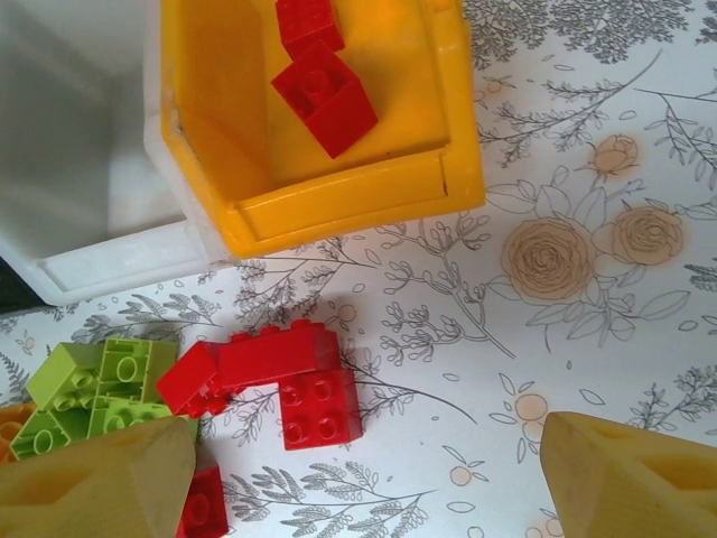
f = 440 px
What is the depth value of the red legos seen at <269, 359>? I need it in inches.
Looks like 7.6in.
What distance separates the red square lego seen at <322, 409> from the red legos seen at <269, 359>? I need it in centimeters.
Roughly 3.2cm in a straight line.
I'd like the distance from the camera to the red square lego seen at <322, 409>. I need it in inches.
The red square lego seen at <322, 409> sits about 7.6in away.
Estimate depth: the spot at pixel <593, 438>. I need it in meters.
It's about 0.076m away.
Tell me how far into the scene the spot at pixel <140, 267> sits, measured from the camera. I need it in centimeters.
Approximately 22.3cm.
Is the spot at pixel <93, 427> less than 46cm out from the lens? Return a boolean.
True
